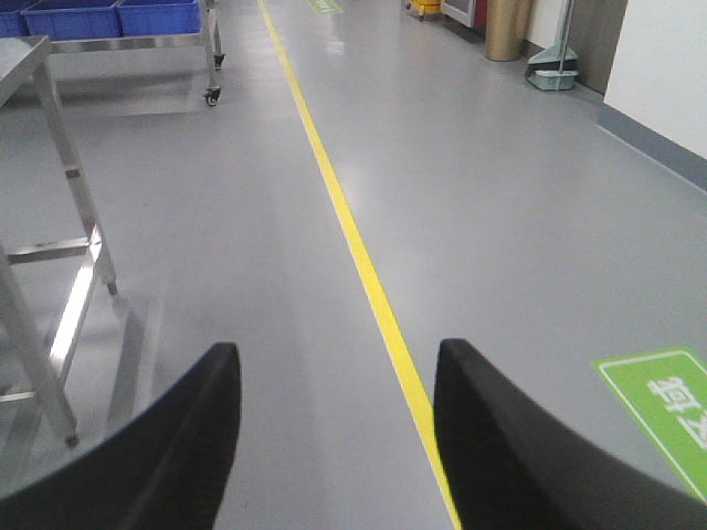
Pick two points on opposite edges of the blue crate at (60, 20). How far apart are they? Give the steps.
Physical size ≈ 46.7 cm
Edge pixels: (25, 20), (117, 20)
Apparent size = 117 - 25 = 92 px
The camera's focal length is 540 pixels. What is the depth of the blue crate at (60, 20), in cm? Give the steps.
Distance from the camera = focal length * physical size / apparent size = 540 * 46.7 / 92 = 274.1 cm
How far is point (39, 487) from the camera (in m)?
0.06
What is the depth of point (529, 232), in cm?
199.8
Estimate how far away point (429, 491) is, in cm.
115.6
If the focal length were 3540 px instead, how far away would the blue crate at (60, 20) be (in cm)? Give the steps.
Distance from the camera = focal length * physical size / apparent size = 3540 * 46.7 / 92 = 1796.9 cm
